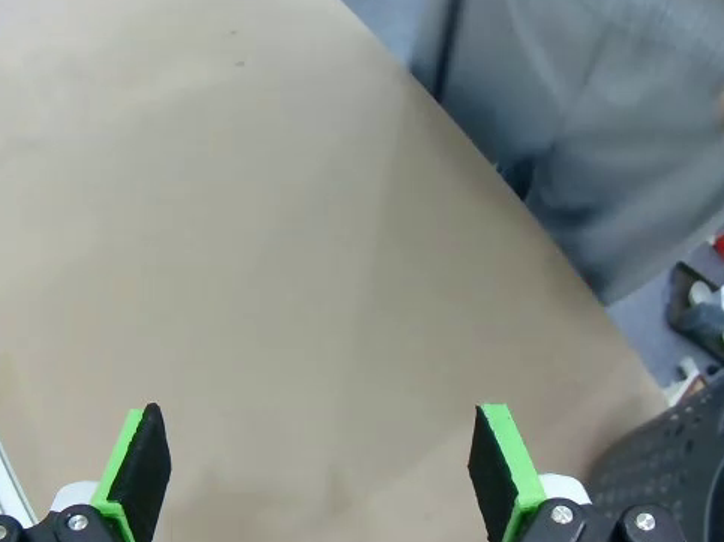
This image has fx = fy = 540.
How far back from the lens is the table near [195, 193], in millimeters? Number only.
522
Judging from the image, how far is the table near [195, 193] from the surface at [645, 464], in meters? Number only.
0.487
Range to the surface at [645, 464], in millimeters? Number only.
399
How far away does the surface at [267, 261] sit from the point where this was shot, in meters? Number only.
0.508
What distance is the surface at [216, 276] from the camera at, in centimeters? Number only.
49.2
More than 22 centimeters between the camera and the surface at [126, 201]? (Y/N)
Y
